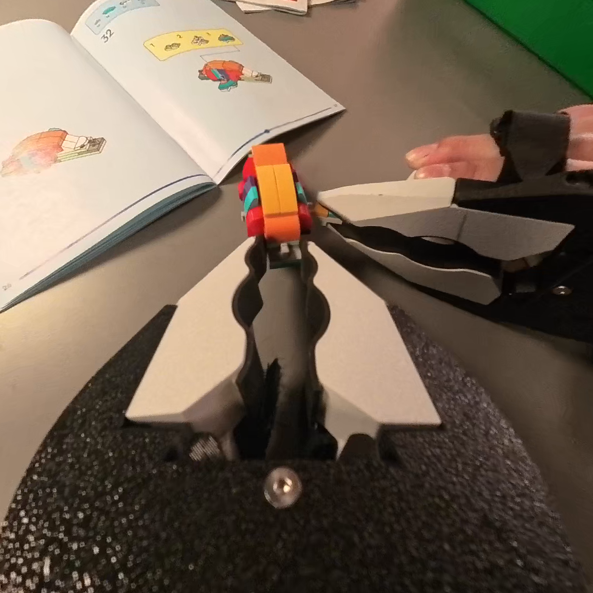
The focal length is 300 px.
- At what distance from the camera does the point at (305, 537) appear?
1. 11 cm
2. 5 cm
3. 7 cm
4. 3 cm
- 2.
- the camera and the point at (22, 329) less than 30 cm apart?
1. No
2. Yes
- 2.
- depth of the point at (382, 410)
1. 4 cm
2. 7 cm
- 2.
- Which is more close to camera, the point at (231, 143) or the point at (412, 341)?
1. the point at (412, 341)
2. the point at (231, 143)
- 1.
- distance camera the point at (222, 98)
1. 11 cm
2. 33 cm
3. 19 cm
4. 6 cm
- 3.
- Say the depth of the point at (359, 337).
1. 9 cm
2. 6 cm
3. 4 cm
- 1.
